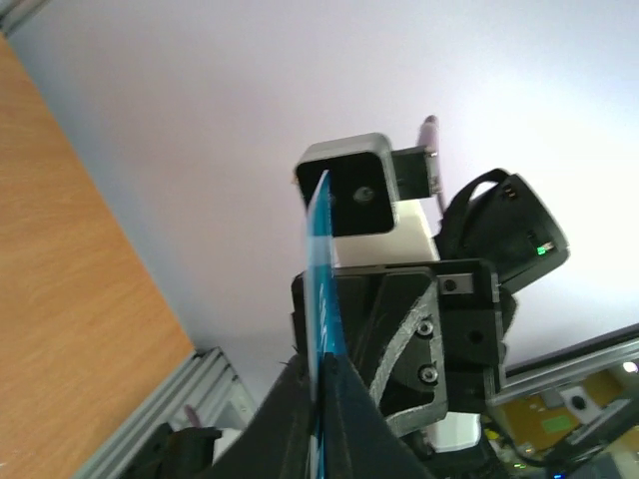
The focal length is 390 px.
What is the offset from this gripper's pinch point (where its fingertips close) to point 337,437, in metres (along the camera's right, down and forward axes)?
(0.003, -0.003, -0.036)

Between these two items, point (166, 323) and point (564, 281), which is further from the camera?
point (166, 323)

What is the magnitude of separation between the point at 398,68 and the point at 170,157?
0.43 metres

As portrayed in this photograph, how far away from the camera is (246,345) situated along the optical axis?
798 millimetres

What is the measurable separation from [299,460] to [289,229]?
2.169 feet

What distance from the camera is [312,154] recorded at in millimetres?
177

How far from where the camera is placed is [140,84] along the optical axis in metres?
0.69

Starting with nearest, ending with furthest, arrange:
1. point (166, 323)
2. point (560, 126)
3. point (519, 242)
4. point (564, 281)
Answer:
point (519, 242) → point (560, 126) → point (564, 281) → point (166, 323)

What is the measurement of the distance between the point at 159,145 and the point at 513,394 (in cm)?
77.7

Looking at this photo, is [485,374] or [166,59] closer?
[485,374]

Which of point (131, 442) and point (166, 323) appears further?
point (166, 323)

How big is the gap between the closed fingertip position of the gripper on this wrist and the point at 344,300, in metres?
0.07

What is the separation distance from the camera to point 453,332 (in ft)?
0.59

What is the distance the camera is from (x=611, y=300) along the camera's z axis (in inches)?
25.67

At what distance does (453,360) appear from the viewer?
18.4cm

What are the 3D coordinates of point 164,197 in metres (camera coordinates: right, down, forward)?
(-0.288, -0.075, 0.738)

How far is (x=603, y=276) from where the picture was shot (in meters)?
0.64

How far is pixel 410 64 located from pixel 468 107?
0.11 metres

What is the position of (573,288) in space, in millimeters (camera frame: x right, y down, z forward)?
(437, 89, 658)

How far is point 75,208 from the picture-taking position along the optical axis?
2.124 feet

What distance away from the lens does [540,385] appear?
678 mm

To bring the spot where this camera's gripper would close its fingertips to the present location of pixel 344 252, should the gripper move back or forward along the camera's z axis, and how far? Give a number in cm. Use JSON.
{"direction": "forward", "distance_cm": 10.7}

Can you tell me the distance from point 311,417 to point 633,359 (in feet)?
2.69

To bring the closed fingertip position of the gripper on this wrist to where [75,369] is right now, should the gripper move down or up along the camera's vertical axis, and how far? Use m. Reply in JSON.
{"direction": "down", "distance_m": 0.147}

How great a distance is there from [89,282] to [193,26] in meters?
0.45

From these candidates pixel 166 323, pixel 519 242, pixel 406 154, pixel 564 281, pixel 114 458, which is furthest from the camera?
pixel 166 323

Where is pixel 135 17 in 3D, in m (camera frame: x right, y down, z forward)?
(-0.310, -0.375, 0.662)
